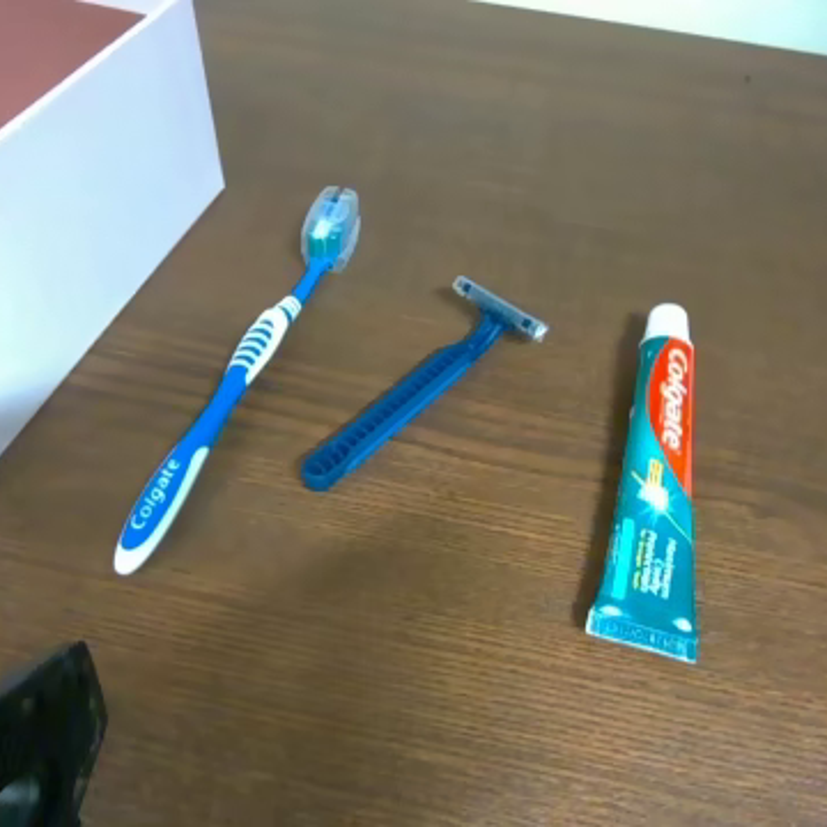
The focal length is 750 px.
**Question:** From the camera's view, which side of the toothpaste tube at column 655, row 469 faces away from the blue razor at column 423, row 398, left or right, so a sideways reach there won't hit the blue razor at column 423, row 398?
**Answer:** right

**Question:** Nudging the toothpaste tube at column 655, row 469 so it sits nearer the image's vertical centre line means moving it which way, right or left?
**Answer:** left

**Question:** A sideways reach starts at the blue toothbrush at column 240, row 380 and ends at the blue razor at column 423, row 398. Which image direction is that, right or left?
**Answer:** right

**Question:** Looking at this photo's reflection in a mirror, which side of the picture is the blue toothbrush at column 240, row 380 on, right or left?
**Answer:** right

